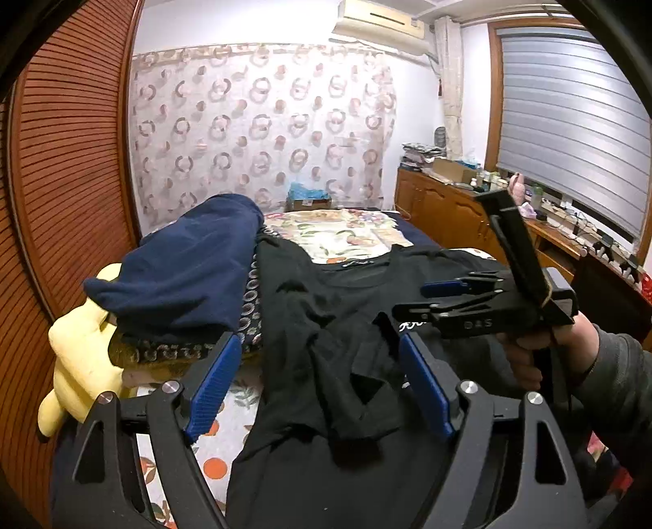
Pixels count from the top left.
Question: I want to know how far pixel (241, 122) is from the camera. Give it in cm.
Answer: Pixel (241, 122) sits about 158.4 centimetres away.

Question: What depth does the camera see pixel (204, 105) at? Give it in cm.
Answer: Roughly 142.0 centimetres from the viewpoint.

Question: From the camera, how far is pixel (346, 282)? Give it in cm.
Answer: I'd say 36.8 centimetres.

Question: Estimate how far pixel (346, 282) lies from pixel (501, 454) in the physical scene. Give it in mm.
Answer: 302 millimetres

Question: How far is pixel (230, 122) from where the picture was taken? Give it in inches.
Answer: Depth: 61.2 inches.

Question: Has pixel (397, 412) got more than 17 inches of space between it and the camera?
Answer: No.

